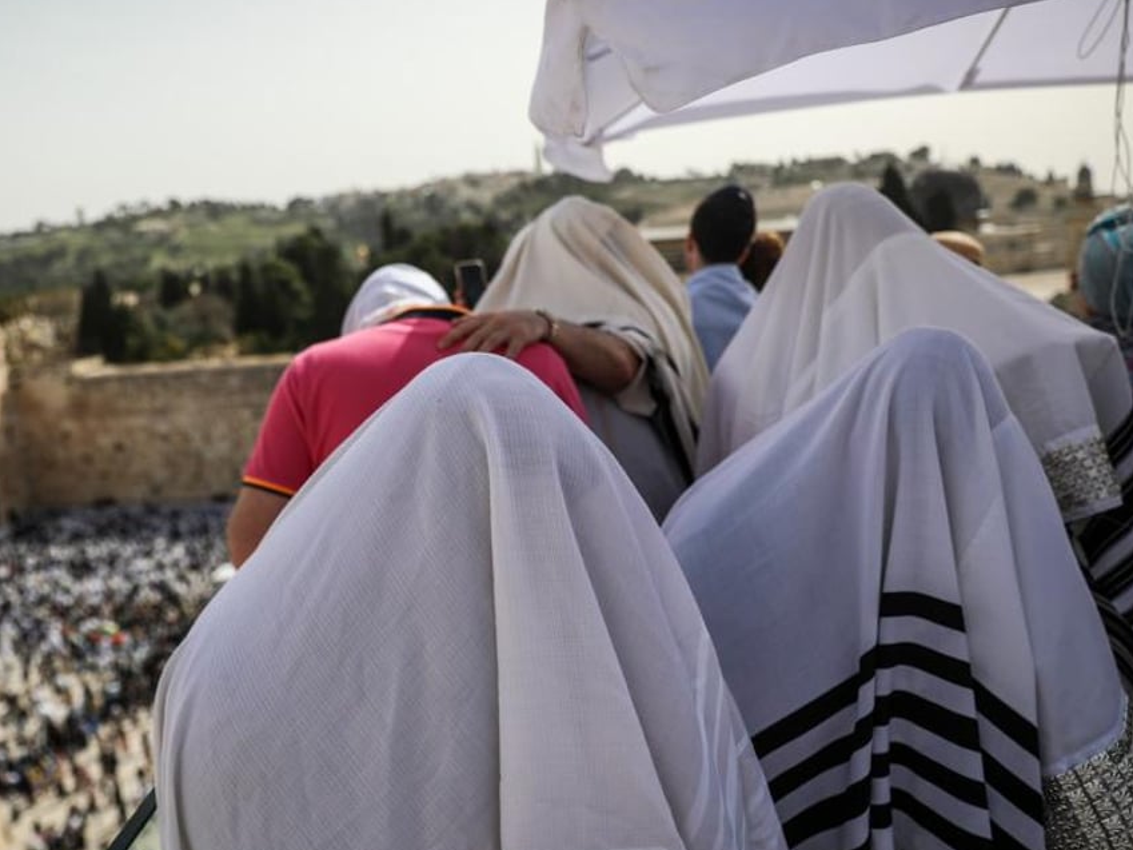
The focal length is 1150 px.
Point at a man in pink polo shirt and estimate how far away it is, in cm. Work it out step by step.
Location: (358, 390)
Edges: (227, 531), (547, 316)
Size in pixels = √((547 - 227)² + (531 - 316)²) = 386 px
Real size ≈ 74.6 cm
Depth = focal length · real size / size in pixels = 1150 · 74.6 / 386 = 222.3 cm
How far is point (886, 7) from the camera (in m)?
1.79
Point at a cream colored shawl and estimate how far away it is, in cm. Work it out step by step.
Location: (609, 299)
Edges: (531, 222), (705, 392)
Size in pixels = √((705 - 531)² + (392 - 222)²) = 243 px
Real size ≈ 58.5 cm
Depth = focal length · real size / size in pixels = 1150 · 58.5 / 243 = 276.9 cm
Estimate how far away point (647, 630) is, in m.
1.31
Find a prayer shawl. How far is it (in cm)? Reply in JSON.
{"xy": [1020, 342], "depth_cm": 191.5}
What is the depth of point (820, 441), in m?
1.59
